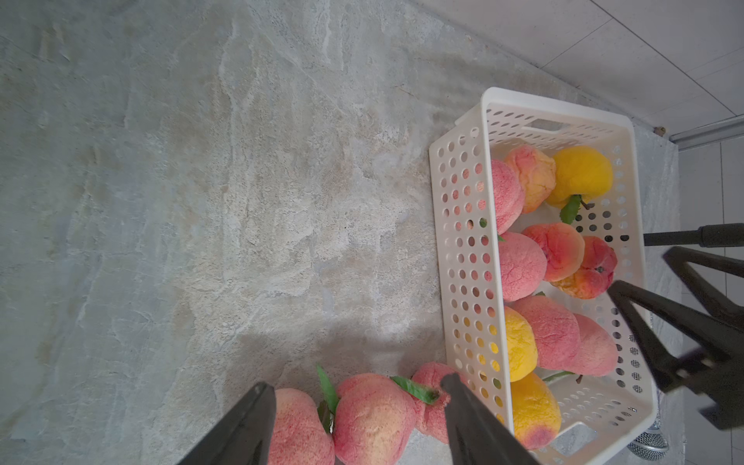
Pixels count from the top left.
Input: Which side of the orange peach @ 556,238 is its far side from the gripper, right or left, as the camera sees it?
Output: right
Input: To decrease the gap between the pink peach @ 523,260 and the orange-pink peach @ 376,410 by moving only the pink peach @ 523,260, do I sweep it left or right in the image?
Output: left
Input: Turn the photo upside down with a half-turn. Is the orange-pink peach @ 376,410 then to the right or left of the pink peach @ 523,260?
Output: right
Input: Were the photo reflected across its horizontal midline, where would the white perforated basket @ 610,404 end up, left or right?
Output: right
